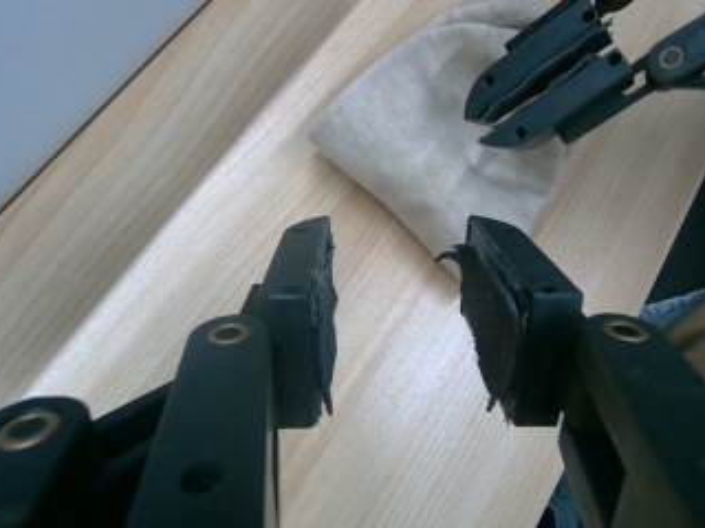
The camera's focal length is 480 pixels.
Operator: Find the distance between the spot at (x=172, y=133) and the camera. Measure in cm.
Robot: 18.1 cm
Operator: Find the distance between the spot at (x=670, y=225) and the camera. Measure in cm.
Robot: 21.2 cm
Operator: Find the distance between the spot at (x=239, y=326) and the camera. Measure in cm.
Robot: 7.7 cm
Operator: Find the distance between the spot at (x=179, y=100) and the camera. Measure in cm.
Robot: 18.4 cm
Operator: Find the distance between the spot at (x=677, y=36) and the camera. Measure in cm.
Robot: 10.7 cm
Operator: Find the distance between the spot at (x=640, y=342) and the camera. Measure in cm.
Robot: 6.9 cm
